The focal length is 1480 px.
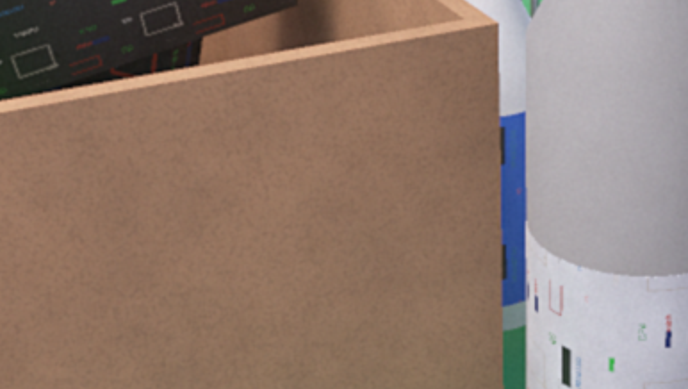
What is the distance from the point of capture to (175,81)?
1.797ft

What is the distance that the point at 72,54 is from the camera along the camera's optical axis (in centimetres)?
70.9

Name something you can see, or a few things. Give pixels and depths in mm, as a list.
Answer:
- bottle (640, 215): 518 mm

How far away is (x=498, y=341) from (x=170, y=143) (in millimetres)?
183

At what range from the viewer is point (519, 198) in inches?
30.00

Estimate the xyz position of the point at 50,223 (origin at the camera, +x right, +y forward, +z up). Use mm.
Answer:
(-107, 553, -11)

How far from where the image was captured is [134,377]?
593mm

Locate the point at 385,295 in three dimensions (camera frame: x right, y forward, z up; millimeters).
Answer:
(18, 620, -42)

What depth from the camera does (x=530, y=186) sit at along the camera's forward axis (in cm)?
55.4

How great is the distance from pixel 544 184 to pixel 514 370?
0.239m

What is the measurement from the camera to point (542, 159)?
53.6 centimetres

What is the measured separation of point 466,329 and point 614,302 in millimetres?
117

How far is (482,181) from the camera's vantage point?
614mm

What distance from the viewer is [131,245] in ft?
1.865
